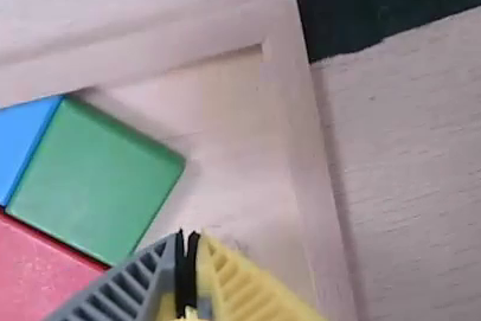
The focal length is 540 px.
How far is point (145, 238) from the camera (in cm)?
15.7
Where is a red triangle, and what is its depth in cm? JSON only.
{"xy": [6, 274], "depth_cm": 15.4}
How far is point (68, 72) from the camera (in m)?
0.14
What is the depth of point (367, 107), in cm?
14.4
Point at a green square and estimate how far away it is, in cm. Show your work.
Position in the image: (96, 183)
Edge pixels: (35, 152), (154, 214)
Span in the image = √((154 - 35)² + (214 - 152)²) = 134 px
Real span ≈ 3.6 cm
Distance from the camera = focal length × real span / span in the image = 540 × 3.6 / 134 = 14.5 cm
